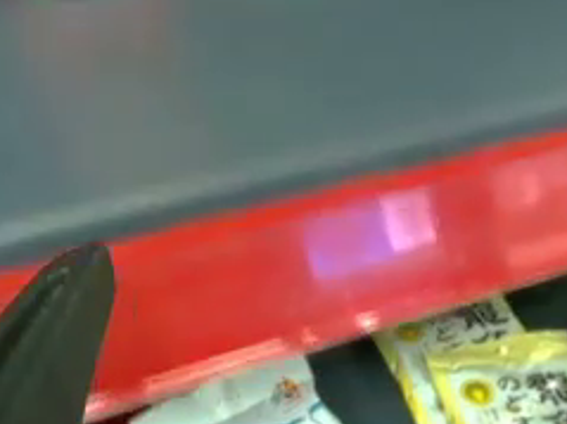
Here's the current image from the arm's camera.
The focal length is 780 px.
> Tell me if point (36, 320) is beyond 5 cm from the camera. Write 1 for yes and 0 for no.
1
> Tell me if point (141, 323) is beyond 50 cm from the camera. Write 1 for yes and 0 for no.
0
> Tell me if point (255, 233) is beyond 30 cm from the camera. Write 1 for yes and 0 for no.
0
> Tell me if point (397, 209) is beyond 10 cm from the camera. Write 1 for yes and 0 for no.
1
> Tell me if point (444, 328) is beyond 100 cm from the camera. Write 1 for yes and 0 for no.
0
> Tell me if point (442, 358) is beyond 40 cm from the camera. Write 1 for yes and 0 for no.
1
